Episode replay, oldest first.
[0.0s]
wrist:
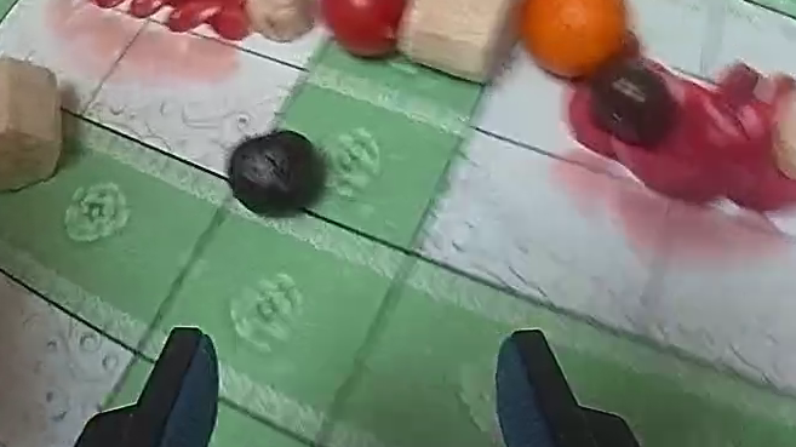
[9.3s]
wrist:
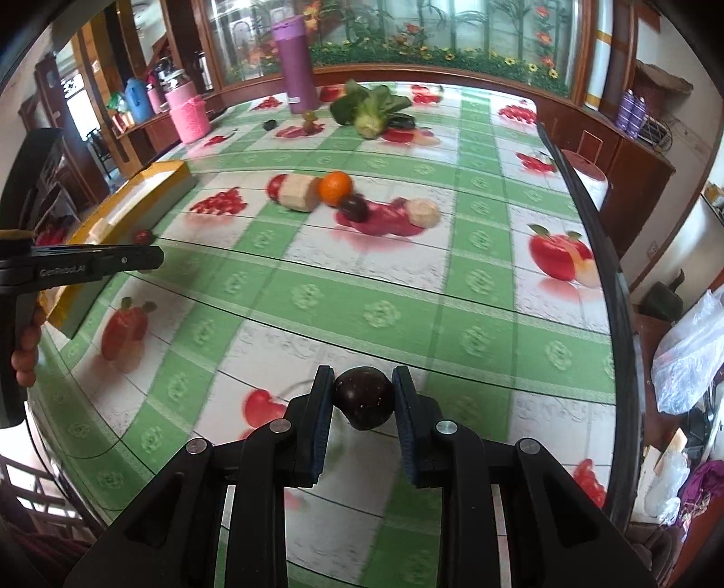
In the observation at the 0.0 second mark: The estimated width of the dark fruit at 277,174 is 3 centimeters.
